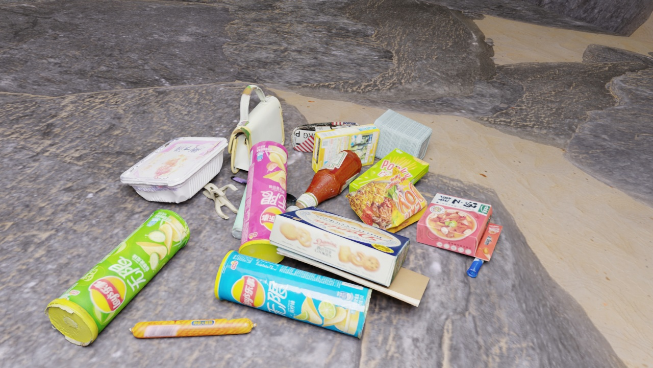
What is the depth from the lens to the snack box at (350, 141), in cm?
97.9
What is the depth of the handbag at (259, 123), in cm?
93.5
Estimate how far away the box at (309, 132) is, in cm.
103.3
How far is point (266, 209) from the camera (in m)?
0.742
